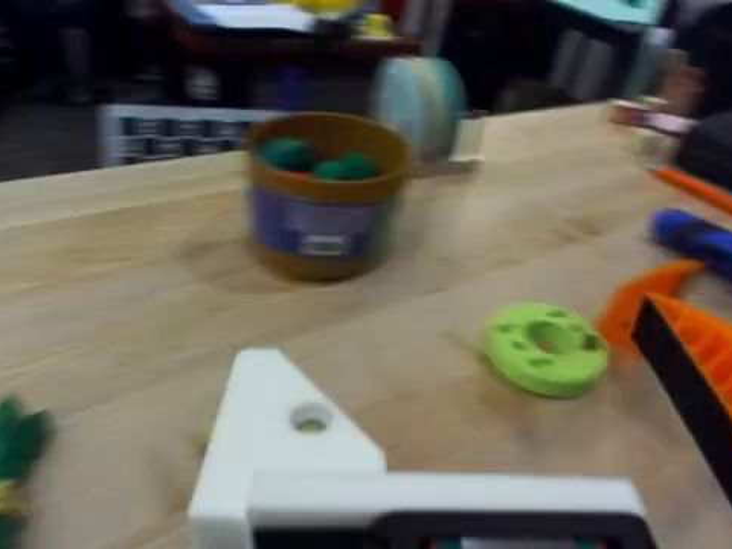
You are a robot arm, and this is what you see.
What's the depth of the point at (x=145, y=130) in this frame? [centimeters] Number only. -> 161
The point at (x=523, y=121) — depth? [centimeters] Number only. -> 88
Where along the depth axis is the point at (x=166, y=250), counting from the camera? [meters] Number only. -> 0.49
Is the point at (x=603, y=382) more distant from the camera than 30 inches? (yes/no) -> No.
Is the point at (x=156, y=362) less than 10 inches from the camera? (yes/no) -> No.
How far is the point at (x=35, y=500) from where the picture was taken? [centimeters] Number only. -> 30
